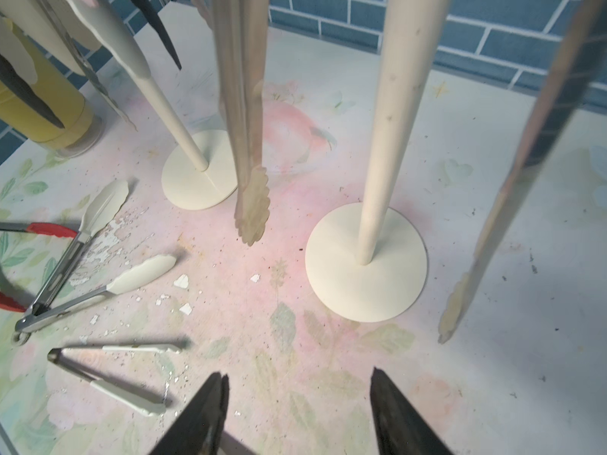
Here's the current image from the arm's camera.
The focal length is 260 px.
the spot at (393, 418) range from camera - 7.0 cm.
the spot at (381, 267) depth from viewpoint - 30.9 cm.
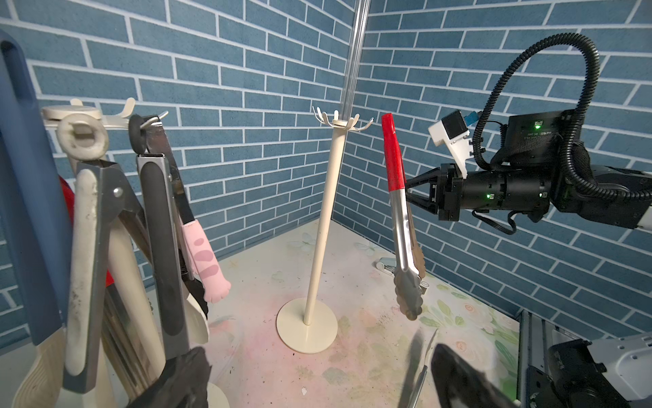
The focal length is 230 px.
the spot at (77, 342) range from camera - 13.9 cm.
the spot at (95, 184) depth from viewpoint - 12.7 cm.
